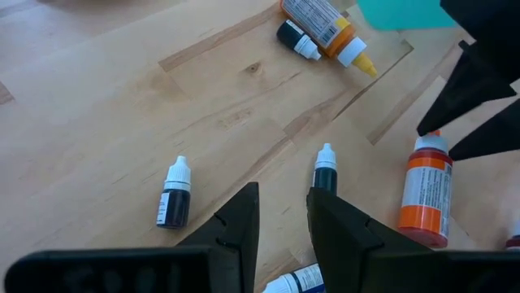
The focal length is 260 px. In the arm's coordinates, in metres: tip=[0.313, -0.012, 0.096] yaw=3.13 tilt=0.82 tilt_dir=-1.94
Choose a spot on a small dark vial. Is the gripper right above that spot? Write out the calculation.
Small dark vial: pixel (294, 40)
Where the gripper would land: (231, 223)
Gap right in the image ≈ 0.048 m
Gap up in the image ≈ 0.170 m
Image right, in the arm's axes = (cos(yaw), sin(yaw)) = (cos(3.13), sin(3.13)) = (-1.000, 0.012)
Image up, in the arm's axes = (-sin(yaw), cos(yaw)) = (-0.012, -1.000)
Move = gap right · image right + gap up · image up = 0.048 · (-1.000, 0.012) + 0.170 · (-0.012, -1.000) = (-0.050, -0.169) m
New position = tip + move = (0.313, -0.012) + (-0.050, -0.169) = (0.263, -0.181) m
Length of the move = √((-0.050)² + (-0.169)²) = 0.176 m
Lined up (within 0.02 m)? 0.176 ≥ 0.02, so no
